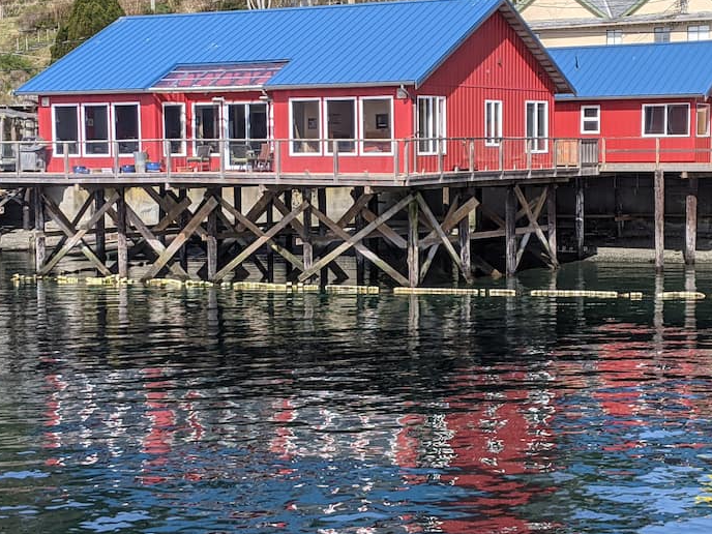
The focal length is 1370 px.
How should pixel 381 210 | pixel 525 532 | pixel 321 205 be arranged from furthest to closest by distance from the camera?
1. pixel 381 210
2. pixel 321 205
3. pixel 525 532

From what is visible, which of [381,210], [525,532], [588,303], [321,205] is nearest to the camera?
[525,532]

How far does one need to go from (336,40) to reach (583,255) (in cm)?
1270

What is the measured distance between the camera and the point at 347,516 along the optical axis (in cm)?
1803

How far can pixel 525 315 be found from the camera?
35118 millimetres

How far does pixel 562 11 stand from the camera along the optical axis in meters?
71.3

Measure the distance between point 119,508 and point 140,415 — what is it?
5.45 m

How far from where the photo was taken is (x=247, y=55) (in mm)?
42323

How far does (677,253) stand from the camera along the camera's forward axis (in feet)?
158

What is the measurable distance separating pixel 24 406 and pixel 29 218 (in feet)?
111

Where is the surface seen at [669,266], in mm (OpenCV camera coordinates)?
(10576, -17, 46172)

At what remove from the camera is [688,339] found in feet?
102

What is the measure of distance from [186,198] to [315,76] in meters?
5.79

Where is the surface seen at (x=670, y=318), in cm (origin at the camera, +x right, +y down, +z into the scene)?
(790, 129, 3436)

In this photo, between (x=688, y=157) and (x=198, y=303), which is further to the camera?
(x=688, y=157)

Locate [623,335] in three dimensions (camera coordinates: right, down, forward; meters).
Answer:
(6.26, 1.61, 31.96)

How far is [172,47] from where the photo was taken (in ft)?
148

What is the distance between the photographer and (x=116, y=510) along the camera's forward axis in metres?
18.4

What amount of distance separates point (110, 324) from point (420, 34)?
44.3 feet

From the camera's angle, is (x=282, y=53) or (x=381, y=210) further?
(x=381, y=210)

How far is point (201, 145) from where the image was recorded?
4070 centimetres

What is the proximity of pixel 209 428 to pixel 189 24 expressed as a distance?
87.8 feet
